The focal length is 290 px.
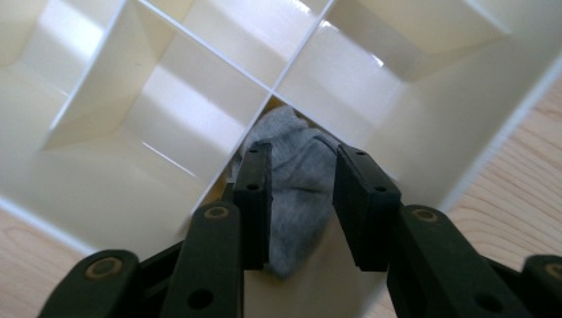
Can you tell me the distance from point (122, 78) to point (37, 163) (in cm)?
4.7

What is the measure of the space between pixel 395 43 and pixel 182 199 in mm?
132

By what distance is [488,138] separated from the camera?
81mm

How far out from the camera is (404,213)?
0.067 metres

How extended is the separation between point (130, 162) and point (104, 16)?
7.3 cm

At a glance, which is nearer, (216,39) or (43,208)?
(43,208)

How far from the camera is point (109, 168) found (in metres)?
0.122

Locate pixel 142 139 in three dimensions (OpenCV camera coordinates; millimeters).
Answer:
(-72, -10, 150)

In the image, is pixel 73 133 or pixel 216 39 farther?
pixel 216 39

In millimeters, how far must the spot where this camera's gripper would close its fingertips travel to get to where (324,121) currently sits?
49

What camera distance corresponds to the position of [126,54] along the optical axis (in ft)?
0.381

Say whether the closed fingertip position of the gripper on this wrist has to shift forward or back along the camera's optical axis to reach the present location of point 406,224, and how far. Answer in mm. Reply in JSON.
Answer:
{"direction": "back", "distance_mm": 48}

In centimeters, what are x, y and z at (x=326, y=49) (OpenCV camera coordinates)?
(2.3, -5.5, 14.5)

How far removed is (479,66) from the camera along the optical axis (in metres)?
0.107

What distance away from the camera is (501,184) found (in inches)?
6.42

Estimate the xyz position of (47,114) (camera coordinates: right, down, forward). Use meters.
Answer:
(-0.104, -0.020, 0.128)

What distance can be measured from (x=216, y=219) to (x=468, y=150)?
75mm

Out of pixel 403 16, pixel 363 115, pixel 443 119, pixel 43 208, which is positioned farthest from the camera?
pixel 363 115

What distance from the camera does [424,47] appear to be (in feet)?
0.464

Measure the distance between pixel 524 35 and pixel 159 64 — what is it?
150mm

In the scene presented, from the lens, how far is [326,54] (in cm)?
14.6

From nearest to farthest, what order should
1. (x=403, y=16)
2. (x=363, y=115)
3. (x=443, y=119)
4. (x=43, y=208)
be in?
(x=43, y=208)
(x=443, y=119)
(x=403, y=16)
(x=363, y=115)

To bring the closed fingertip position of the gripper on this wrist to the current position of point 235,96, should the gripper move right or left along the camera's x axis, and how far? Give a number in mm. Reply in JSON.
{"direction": "left", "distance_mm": 32}

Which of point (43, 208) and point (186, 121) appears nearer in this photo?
point (43, 208)

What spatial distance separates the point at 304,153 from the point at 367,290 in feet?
0.169

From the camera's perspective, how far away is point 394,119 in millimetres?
143

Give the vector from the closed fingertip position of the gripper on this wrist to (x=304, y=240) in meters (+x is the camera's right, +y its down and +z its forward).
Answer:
(0.001, 0.027, 0.005)
